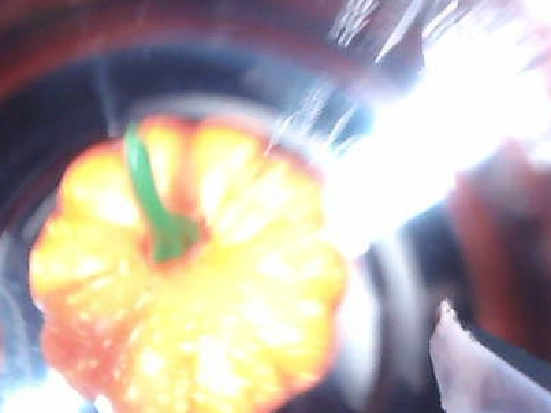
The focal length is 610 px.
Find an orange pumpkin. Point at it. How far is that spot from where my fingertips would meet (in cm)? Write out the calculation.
Where the fingertips would meet: pixel (218, 324), depth ~ 13.4 cm
Orange pumpkin: pixel (190, 323), depth ~ 13.6 cm
Forward = object depth - fingertip depth = 13.6 - 13.4 = 0.2 cm
Right of the fingertips ~ -0.6 cm
Down from the fingertips ~ 0.0 cm
Straight-line distance = sqrt(forward**2 + right**2 + down**2) = sqrt(0.2**2 + (-0.6)**2 + 0.0**2) = 0.6 cm
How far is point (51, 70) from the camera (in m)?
0.191
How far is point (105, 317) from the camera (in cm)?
13.7
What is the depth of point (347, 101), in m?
0.188
